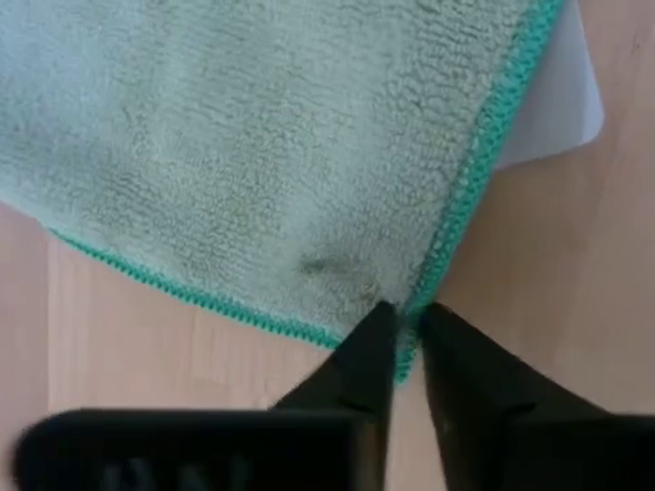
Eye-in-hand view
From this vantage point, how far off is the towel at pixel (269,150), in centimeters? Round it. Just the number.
11
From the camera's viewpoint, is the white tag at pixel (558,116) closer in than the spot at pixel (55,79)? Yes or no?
Yes
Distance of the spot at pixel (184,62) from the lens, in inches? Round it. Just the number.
4
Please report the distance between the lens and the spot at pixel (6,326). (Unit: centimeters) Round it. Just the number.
14
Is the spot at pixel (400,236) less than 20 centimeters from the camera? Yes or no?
Yes
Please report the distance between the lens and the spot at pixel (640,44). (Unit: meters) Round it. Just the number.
0.08
